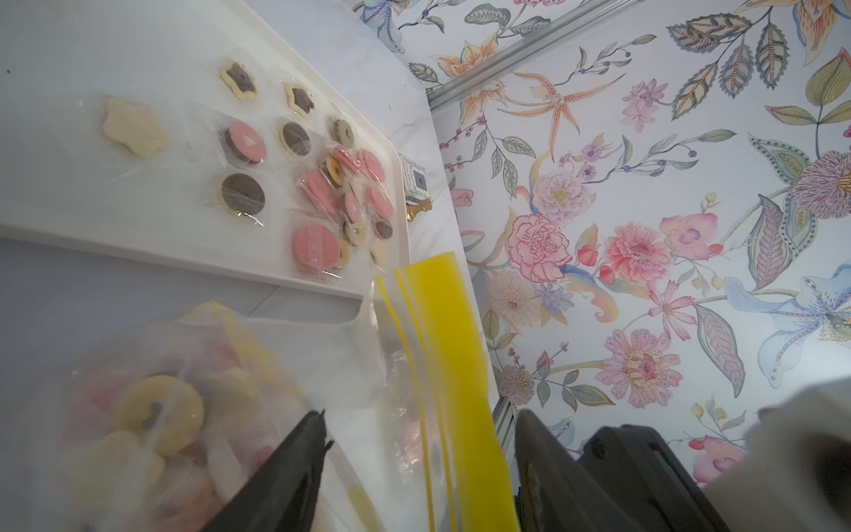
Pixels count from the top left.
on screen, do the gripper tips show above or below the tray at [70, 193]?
below
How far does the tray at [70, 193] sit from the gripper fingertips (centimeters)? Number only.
20.3
